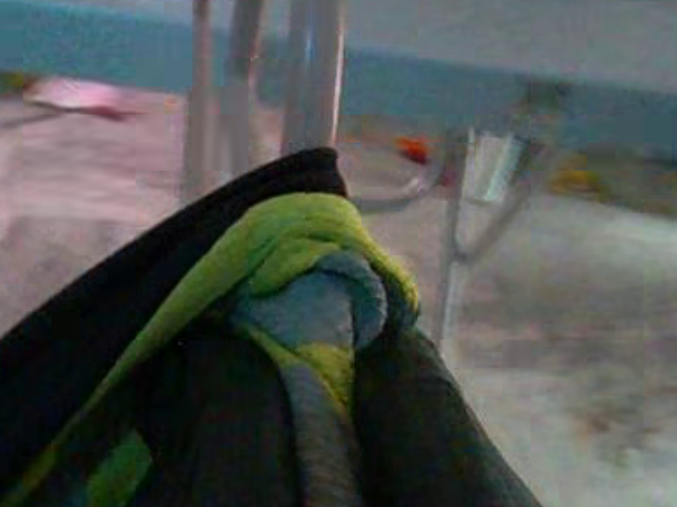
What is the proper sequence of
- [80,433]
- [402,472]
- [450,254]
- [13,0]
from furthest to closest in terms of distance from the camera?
[450,254] > [13,0] > [80,433] > [402,472]

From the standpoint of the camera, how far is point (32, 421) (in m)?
0.083

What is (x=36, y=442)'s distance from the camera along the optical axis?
0.083 meters

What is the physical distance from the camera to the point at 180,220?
3.50 inches

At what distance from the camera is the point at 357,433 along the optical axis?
0.070 metres

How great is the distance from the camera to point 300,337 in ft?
0.249

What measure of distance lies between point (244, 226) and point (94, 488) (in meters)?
0.037

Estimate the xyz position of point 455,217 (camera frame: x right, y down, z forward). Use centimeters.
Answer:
(15.8, -4.8, 101.4)

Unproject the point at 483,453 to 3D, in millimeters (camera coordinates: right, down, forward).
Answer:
(13, 18, 66)

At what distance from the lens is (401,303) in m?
0.085

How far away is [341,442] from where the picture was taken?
0.215 ft

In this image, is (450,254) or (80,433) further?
(450,254)

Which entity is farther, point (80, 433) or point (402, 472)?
point (80, 433)

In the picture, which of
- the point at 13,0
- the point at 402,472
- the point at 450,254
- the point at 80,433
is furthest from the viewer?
the point at 450,254

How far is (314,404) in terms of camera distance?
69 mm

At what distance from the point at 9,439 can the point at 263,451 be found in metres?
0.042

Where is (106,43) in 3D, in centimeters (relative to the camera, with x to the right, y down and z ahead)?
(-14.3, -12.9, 43.4)

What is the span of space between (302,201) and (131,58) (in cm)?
39.4

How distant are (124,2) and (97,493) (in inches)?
16.84

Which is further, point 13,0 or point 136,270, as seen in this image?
point 13,0

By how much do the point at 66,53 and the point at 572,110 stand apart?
33.2cm

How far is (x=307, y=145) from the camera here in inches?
4.23
